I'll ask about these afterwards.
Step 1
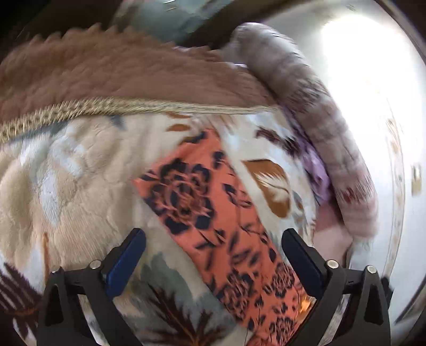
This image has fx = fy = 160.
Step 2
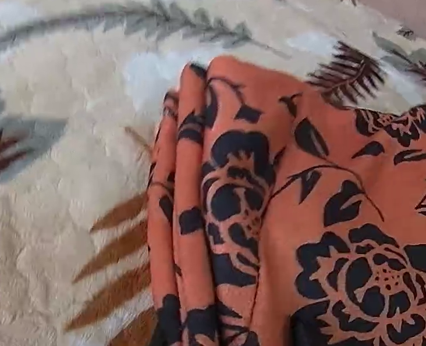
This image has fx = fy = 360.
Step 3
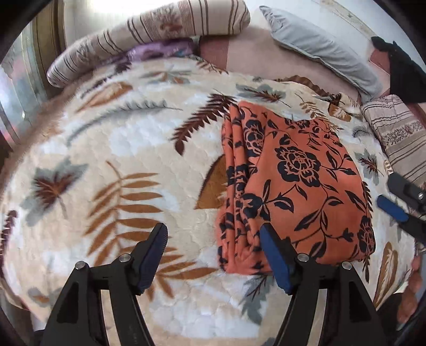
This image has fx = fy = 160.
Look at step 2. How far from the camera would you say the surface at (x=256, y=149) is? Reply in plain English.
5.6 inches or so.
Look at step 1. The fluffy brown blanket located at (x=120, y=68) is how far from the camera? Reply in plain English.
About 4.0 inches from the camera.
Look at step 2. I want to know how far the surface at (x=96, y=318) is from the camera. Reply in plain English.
It's roughly 5.1 inches from the lens.
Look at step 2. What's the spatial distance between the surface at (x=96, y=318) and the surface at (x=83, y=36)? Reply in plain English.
I'd say 8.1 inches.
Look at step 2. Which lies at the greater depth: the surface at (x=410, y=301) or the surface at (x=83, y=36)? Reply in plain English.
The more distant is the surface at (x=83, y=36).
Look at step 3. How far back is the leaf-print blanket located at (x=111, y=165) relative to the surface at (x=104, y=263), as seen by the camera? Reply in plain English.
Roughly 2.9 inches farther from the camera.
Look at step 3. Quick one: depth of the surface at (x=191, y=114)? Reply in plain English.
About 11.4 inches.
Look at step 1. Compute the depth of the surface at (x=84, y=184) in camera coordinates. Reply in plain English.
Somewhere near 3.0 inches.
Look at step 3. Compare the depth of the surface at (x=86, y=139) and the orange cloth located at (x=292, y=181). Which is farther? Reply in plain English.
The surface at (x=86, y=139) sits farther back.
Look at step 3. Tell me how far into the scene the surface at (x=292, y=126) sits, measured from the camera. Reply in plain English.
Estimated at 9.5 inches.
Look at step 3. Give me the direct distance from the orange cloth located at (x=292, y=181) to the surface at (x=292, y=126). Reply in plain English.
Approximately 4.8 inches.
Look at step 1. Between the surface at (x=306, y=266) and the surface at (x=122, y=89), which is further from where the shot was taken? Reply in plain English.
The surface at (x=122, y=89) is the more distant one.
